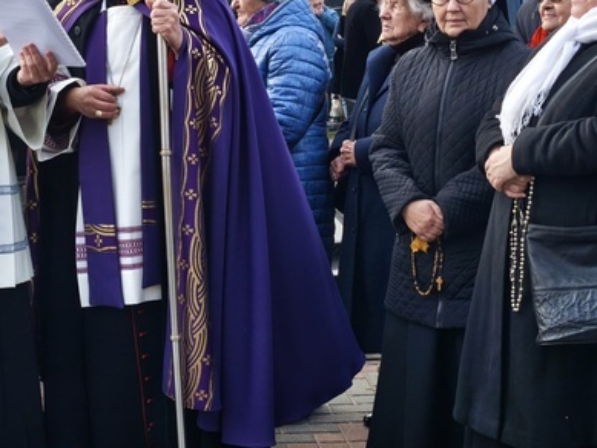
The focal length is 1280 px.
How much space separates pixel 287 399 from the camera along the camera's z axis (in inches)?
184

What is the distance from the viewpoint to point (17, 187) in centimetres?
453

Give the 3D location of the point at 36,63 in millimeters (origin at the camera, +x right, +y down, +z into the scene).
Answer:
(-868, -530, 4200)

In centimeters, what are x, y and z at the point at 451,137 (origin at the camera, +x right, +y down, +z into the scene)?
(51, -29, 424)

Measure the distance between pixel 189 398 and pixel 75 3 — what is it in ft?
4.87

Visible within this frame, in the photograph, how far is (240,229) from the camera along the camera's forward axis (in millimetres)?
4539

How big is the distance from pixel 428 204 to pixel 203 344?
3.08 feet

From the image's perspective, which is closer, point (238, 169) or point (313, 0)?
point (238, 169)

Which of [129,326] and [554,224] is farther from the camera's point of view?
[129,326]

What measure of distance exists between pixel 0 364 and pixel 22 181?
989mm

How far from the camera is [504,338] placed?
382cm

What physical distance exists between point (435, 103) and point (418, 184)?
286 millimetres

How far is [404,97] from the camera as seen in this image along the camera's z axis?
4.42 meters

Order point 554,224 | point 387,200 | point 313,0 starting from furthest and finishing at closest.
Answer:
1. point 313,0
2. point 387,200
3. point 554,224

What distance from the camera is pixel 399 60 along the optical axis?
4551 millimetres

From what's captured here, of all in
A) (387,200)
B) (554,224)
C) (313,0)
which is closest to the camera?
(554,224)

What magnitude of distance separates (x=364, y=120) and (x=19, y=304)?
1.58 m

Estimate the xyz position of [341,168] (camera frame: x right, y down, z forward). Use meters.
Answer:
(0.18, -0.24, 5.35)

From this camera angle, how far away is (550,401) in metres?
3.68

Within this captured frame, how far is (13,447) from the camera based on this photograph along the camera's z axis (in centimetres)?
456

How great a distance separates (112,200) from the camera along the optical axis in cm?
450

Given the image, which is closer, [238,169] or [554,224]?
[554,224]

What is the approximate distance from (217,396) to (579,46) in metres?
1.77
